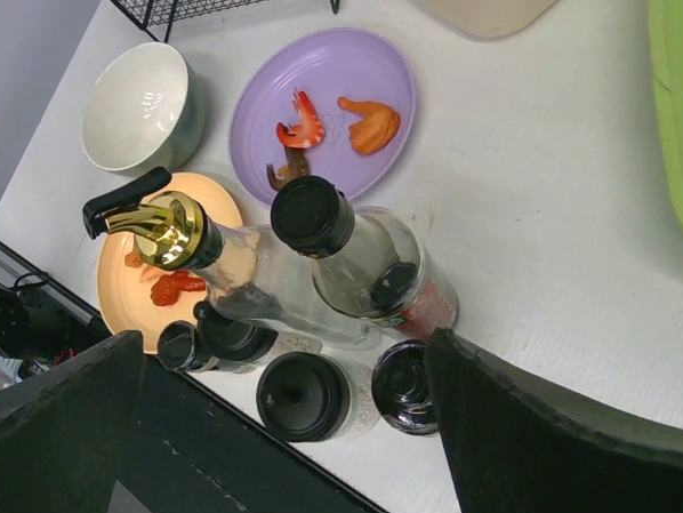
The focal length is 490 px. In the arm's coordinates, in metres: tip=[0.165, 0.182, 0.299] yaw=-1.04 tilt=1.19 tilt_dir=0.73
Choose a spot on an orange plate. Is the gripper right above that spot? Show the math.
Orange plate: pixel (128, 311)
Going straight down, the gripper lands at: (407, 371)
Gap right in the picture ≈ -0.337 m
Gap up in the picture ≈ 0.085 m
Picture right, in the arm's axes = (cos(yaw), sin(yaw)) = (cos(-1.04), sin(-1.04)) = (0.506, -0.862)
Picture up, in the arm's axes = (-sin(yaw), cos(yaw)) = (0.862, 0.506)
Move = gap right · picture right + gap up · picture up = -0.337 · (0.506, -0.862) + 0.085 · (0.862, 0.506) = (-0.097, 0.334) m
Goal = tip + move = (0.165, 0.182) + (-0.097, 0.334) = (0.068, 0.516) m
Distance to move = √((-0.097)² + 0.334²) = 0.348 m
Lined up (within 0.02 m)? 0.348 ≥ 0.02, so no
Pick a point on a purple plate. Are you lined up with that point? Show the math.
Purple plate: pixel (343, 62)
Going straight down, the gripper lands at: (407, 371)
Gap right in the picture ≈ -0.074 m
Gap up in the picture ≈ 0.319 m
Picture right, in the arm's axes = (cos(yaw), sin(yaw)) = (cos(-1.04), sin(-1.04)) = (0.506, -0.862)
Picture up, in the arm's axes = (-sin(yaw), cos(yaw)) = (0.862, 0.506)
Move = gap right · picture right + gap up · picture up = -0.074 · (0.506, -0.862) + 0.319 · (0.862, 0.506) = (0.238, 0.225) m
Goal = tip + move = (0.165, 0.182) + (0.238, 0.225) = (0.403, 0.407) m
Distance to move = √(0.238² + 0.225²) = 0.328 m
Lined up (within 0.02 m)? 0.328 ≥ 0.02, so no
